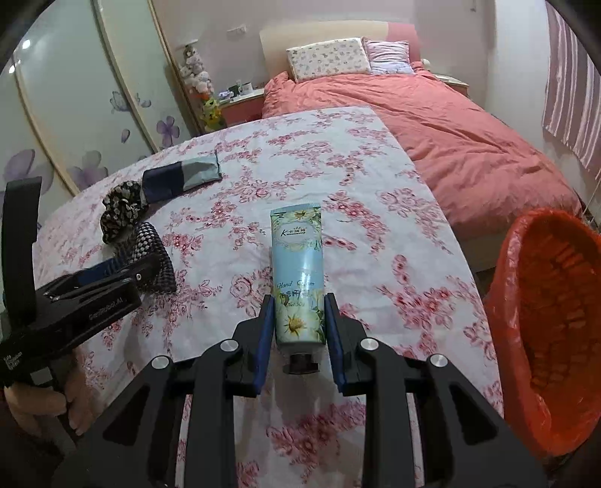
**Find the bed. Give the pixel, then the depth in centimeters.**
<431, 124>, 82.3 centimeters

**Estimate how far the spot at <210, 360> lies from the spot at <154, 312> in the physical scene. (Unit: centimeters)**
13.2 centimeters

